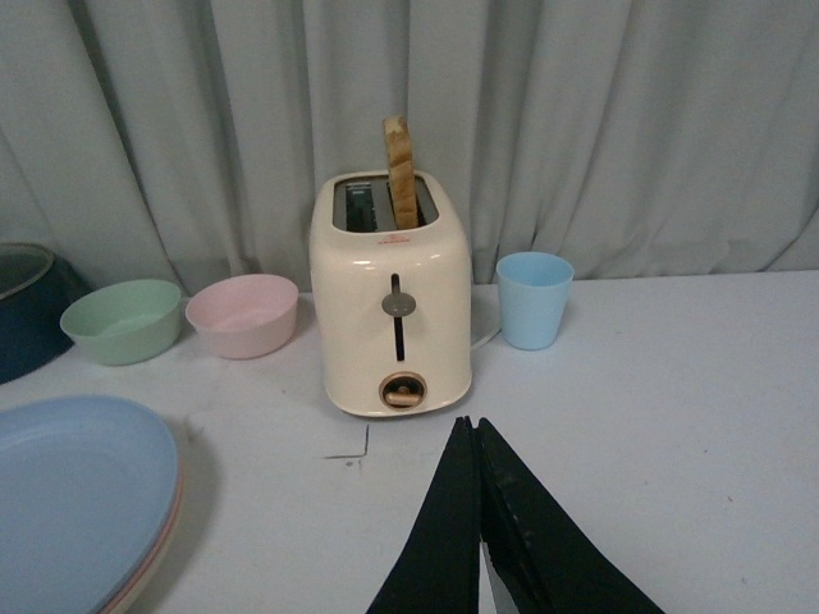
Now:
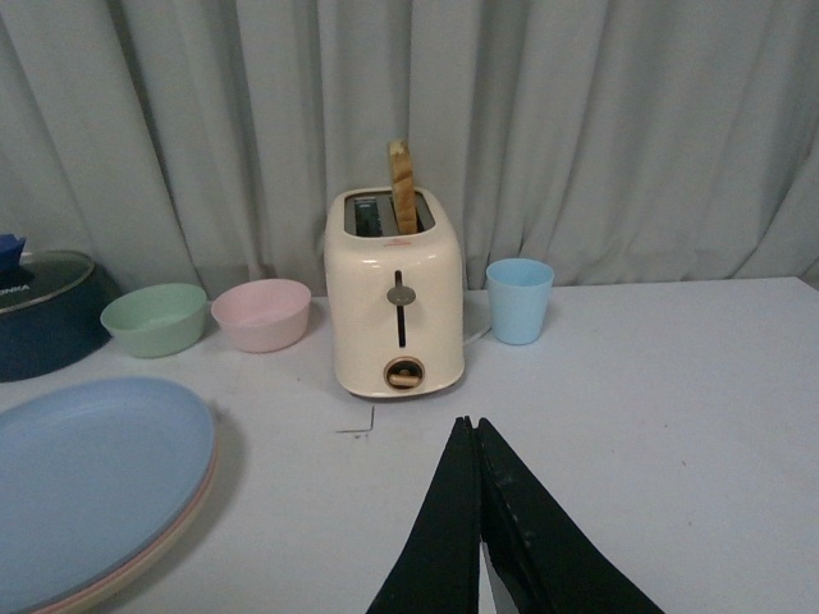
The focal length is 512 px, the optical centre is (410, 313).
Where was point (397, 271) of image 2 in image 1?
[394, 274]
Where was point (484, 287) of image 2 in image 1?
[493, 281]
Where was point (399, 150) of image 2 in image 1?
[397, 128]
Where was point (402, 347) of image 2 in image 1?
[400, 361]
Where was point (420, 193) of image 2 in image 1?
[421, 178]
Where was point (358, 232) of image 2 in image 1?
[350, 225]
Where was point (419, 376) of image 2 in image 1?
[419, 394]
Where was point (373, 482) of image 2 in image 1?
[366, 524]
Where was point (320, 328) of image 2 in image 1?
[310, 329]
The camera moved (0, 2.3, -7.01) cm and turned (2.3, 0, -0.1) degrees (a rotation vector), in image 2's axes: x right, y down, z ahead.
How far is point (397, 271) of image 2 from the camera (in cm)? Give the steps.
In image 1: (394, 274)
Lens distortion: small
With the camera's turn undone = (394, 274) rotated by (-2.3, 0, 0.1) degrees = (394, 295)
Parallax in y = 295 - 271 = 24 px
Pixels from centre = 295 - 313 = -18 px
Depth = (focal length * move down - pixels from centre * move ahead) / parallax = (512 * 2.3 - (-18) * (-7.01)) / 24 = (1177.6 - 126.18) / 24 = 1051.42 / 24 = 43.8 cm
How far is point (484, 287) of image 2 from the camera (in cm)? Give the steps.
In image 1: (493, 281)
Lens distortion: small
With the camera's turn undone = (493, 281) rotated by (-2.3, 0, 0.1) degrees = (493, 302)
Parallax in y = 302 - 287 = 15 px
Pixels from centre = 302 - 313 = -11 px
Depth = (focal length * move down - pixels from centre * move ahead) / parallax = (512 * 2.3 - (-11) * (-7.01)) / 15 = (1177.6 - 77.11) / 15 = 1100.49 / 15 = 73.4 cm
